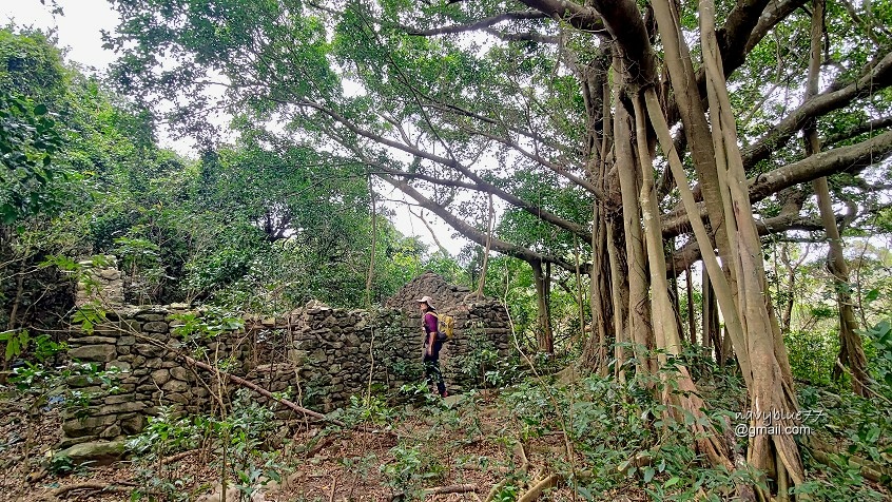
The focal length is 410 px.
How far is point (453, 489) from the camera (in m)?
2.957
